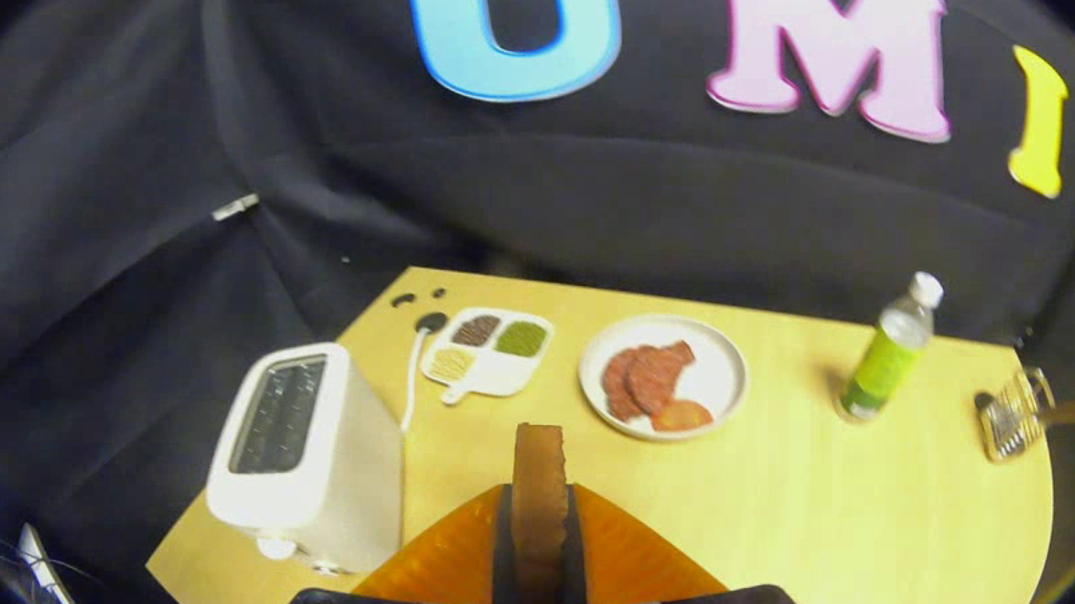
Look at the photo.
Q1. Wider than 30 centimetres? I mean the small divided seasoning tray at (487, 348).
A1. nope

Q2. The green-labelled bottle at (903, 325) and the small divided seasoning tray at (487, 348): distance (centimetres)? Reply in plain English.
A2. The actual distance between the green-labelled bottle at (903, 325) and the small divided seasoning tray at (487, 348) is close to 51.6 centimetres.

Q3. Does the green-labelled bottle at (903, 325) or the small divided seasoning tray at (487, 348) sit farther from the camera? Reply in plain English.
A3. When the green-labelled bottle at (903, 325) and the small divided seasoning tray at (487, 348) are compared by camera distance, the farther is the small divided seasoning tray.

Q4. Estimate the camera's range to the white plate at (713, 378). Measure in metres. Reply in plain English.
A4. The distance from the camera to the white plate at (713, 378) is 0.514 metres.

